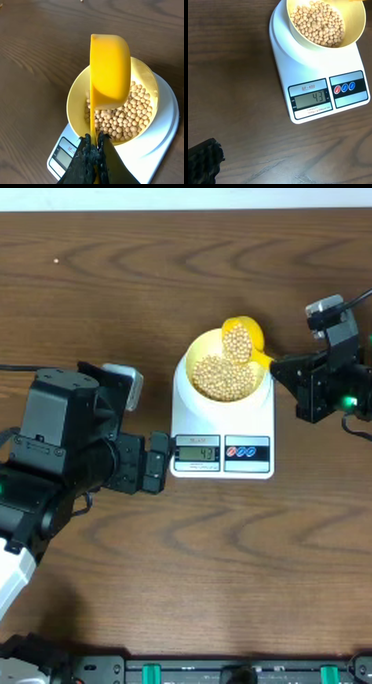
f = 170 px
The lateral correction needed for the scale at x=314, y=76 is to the right.
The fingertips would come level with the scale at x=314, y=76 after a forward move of 0.187 meters.
